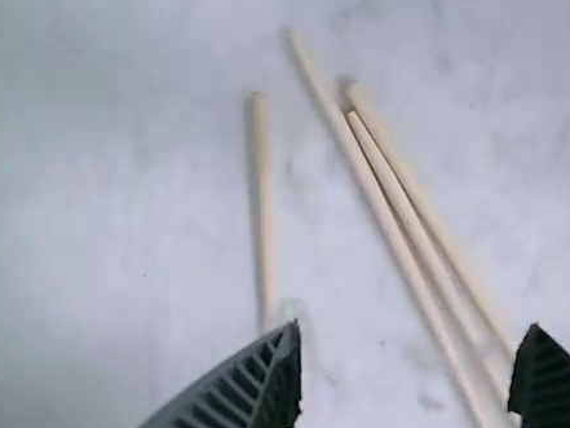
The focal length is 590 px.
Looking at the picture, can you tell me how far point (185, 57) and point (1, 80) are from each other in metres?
0.059

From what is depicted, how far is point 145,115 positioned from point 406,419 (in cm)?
14.8

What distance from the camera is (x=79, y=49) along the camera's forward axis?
0.619ft

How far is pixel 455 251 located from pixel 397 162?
3.8 centimetres

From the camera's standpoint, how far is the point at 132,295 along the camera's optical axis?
21.3cm

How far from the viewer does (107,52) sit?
18.8cm

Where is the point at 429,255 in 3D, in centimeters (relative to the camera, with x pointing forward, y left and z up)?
(19.8, -5.0, -1.4)

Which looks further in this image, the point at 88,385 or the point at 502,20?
the point at 88,385

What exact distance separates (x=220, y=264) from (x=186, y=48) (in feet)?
0.238

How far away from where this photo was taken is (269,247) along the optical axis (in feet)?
0.670

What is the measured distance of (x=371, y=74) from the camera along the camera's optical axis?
18.3 cm

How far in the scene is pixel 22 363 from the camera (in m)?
0.226

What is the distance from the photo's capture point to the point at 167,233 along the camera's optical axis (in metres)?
0.204

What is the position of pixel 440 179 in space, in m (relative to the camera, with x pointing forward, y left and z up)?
(0.192, -0.051, 0.012)

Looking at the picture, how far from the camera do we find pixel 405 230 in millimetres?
200

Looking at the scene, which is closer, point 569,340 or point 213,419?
point 213,419

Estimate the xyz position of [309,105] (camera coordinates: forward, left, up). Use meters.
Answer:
(0.188, -0.008, 0.035)

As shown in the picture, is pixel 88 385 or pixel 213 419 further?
pixel 88 385

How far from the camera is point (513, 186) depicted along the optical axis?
19.2 centimetres

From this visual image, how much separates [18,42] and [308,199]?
102 mm

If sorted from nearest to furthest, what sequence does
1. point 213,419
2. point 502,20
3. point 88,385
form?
point 213,419
point 502,20
point 88,385

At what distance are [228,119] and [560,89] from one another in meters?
0.105

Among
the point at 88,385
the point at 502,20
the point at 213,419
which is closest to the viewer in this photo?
the point at 213,419
